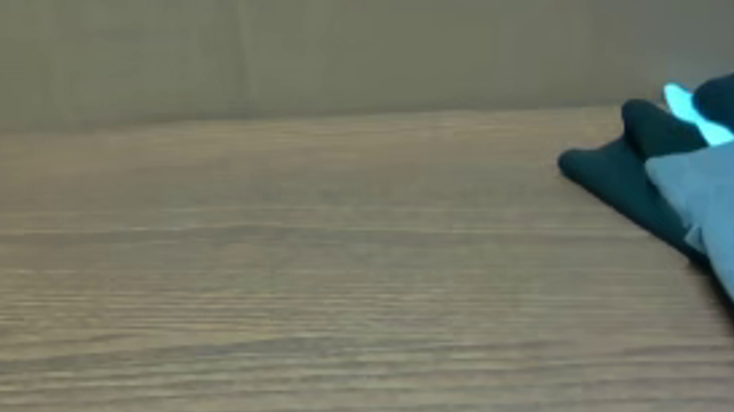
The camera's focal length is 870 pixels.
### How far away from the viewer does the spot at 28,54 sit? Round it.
It's 62 cm away.

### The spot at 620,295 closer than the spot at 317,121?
yes

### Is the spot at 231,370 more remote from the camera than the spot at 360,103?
no

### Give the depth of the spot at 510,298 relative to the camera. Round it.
Approximately 44 cm.

